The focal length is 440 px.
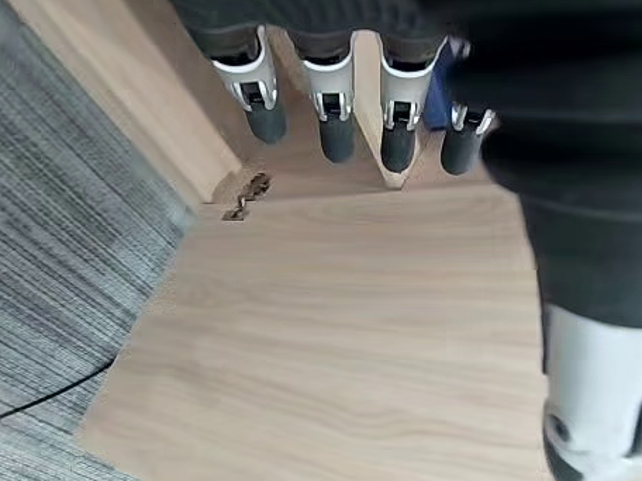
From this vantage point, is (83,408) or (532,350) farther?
(83,408)

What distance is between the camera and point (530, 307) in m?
0.404

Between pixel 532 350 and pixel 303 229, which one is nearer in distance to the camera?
pixel 532 350

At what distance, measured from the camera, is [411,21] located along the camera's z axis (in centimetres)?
7.0

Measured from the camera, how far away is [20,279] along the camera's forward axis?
0.641 meters

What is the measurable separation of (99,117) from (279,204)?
30.4 cm

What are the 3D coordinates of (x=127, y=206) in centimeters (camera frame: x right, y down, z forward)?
(-31.0, -5.4, 76.0)

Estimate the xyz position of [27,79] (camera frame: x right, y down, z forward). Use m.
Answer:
(-0.391, -0.215, 0.657)

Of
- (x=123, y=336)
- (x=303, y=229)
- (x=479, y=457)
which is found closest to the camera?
(x=479, y=457)

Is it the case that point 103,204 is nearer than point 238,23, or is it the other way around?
point 238,23

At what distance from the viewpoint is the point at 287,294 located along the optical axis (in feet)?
1.896

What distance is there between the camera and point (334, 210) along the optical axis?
0.620m

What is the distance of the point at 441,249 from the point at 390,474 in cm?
24.3

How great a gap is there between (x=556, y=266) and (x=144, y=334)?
2.324 feet

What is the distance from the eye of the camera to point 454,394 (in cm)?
39.7

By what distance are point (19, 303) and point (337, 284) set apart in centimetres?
43.7

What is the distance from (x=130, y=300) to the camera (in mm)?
759

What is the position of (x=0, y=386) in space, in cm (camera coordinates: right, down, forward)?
(-41.9, 19.4, 61.7)

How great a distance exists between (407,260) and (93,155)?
1.691 ft

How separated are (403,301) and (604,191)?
439mm

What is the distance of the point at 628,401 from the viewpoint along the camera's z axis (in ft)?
0.216

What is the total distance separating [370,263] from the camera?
0.535 meters

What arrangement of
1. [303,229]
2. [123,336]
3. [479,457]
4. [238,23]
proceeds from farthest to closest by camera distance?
[123,336], [303,229], [479,457], [238,23]
